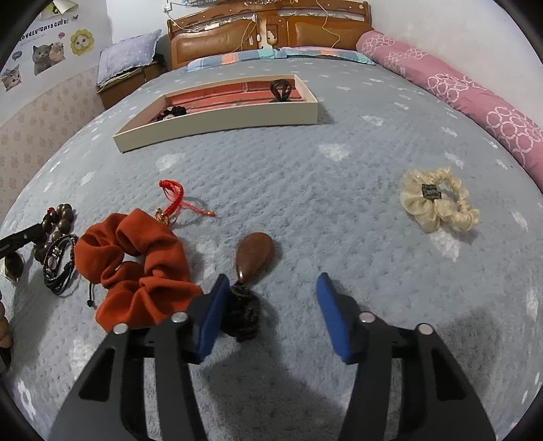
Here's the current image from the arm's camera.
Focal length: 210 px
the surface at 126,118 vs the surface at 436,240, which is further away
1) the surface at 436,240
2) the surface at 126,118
2) the surface at 126,118
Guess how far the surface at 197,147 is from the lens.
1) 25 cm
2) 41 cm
1) 25 cm
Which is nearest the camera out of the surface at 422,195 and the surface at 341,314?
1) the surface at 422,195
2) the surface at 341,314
2) the surface at 341,314
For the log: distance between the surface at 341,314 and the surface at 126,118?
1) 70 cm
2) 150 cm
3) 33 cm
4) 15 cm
1) 70 cm
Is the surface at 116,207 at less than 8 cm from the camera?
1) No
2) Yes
1) No
